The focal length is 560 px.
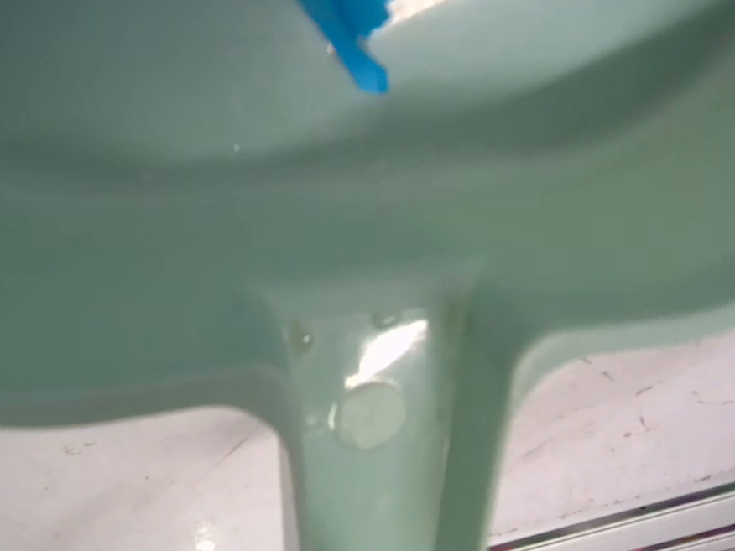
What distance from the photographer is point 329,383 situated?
73 mm

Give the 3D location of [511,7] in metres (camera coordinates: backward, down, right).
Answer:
(-0.077, -0.032, 0.018)

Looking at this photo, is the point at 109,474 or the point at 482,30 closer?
the point at 482,30

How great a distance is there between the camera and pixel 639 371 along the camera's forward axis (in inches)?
5.27

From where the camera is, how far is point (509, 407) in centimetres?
6.7

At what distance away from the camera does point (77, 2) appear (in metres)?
0.07

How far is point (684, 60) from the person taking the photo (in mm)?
84

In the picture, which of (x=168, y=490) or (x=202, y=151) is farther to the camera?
(x=168, y=490)

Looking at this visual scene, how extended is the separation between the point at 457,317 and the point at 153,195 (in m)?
0.04

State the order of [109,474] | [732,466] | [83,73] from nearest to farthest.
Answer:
[83,73]
[109,474]
[732,466]

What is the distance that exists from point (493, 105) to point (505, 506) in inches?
4.61

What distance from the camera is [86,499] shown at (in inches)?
5.03

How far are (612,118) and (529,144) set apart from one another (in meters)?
0.01

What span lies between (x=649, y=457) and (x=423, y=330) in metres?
0.12

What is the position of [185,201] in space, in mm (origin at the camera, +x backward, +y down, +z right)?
(-79, -10, -26)

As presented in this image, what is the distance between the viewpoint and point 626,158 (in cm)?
8.5

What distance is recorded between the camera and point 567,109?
0.08m

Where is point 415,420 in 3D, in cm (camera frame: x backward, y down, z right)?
(-7.8, 1.9, 0.6)

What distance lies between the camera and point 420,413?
3.06 inches

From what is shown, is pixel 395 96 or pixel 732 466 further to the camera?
pixel 732 466

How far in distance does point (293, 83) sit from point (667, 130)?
0.173 ft

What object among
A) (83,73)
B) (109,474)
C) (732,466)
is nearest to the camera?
(83,73)

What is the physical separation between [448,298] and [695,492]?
16.0 cm
